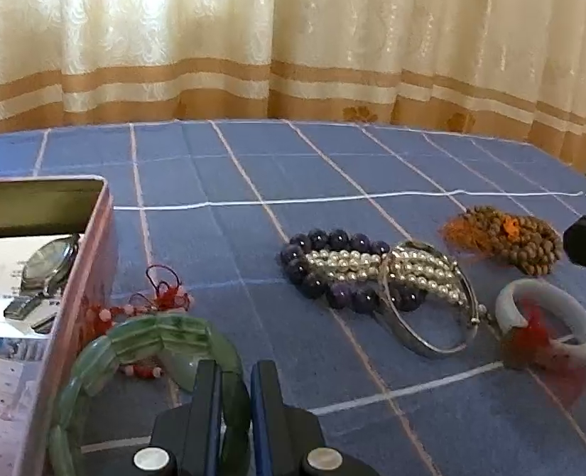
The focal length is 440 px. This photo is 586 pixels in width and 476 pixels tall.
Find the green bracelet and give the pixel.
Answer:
[121, 376]

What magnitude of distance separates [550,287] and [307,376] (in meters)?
0.182

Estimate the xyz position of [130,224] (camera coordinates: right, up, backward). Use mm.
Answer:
(-106, 10, -273)

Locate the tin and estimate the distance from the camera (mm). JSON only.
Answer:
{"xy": [57, 197], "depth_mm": 222}

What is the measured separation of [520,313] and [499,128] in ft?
3.498

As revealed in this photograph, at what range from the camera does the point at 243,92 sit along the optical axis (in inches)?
31.73

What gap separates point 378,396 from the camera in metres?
0.179

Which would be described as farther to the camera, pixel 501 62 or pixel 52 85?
pixel 501 62

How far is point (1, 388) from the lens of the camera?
0.477ft

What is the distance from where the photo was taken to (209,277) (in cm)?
23.7

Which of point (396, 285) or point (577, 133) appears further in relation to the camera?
point (577, 133)

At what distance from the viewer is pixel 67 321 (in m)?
0.135

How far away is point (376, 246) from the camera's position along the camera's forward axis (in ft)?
0.908

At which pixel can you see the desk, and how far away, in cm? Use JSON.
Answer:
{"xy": [440, 445], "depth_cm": 15.9}

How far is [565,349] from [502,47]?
3.601 ft

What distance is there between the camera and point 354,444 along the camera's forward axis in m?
0.156

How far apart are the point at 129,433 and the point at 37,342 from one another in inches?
2.64

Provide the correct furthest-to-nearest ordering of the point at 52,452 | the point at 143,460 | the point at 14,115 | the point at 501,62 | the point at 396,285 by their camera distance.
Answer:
1. the point at 501,62
2. the point at 14,115
3. the point at 396,285
4. the point at 52,452
5. the point at 143,460

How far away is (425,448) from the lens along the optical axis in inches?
6.19

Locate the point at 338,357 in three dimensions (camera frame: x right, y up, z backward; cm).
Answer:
(2.2, -5.5, -19.8)
